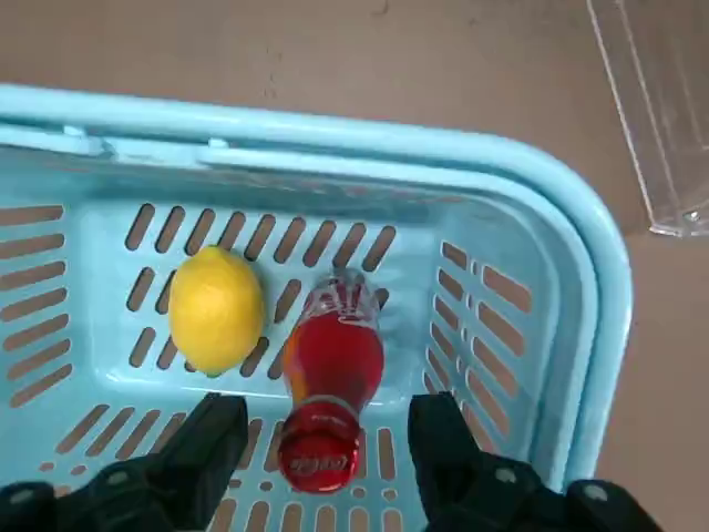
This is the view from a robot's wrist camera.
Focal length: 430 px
How long is the yellow fruit at (216,308), as best you can tell?
Around 8.5 centimeters.
width check, the yellow fruit at (216,308) vs 8 centimeters: is it wider
No.
The blue basket at (576,266) or the yellow fruit at (216,308), farther from camera?
The yellow fruit.
Report the point-to-point distance between the yellow fruit at (216,308) and the blue basket at (576,266).
Around 20.3 centimeters.
